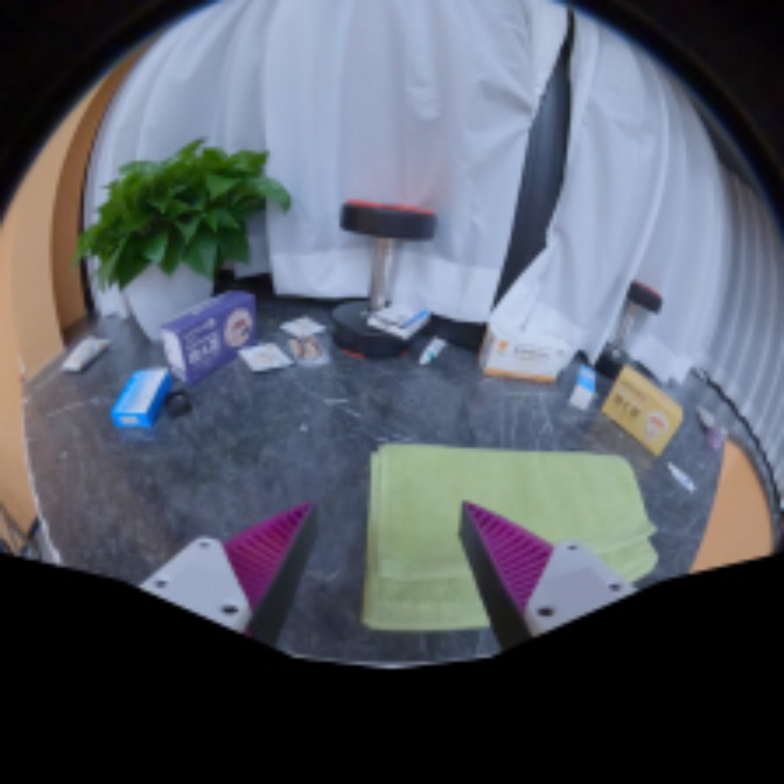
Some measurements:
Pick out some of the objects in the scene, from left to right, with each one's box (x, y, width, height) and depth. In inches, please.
- blue small box: [112, 368, 60, 59], 13.1 in
- purple box: [161, 290, 95, 95], 16.2 in
- white small packet: [238, 343, 56, 28], 19.1 in
- white small packet: [280, 315, 46, 25], 23.4 in
- white small packet: [287, 336, 42, 32], 20.7 in
- black round stand: [332, 301, 78, 56], 20.2 in
- black tape roll: [340, 203, 98, 39], 16.1 in
- green folded towel: [364, 444, 294, 186], 9.1 in
- white orange box: [480, 329, 94, 53], 21.3 in
- blue white small box: [570, 364, 25, 46], 20.6 in
- black round stand: [595, 343, 63, 42], 25.4 in
- yellow box: [602, 368, 80, 87], 17.5 in

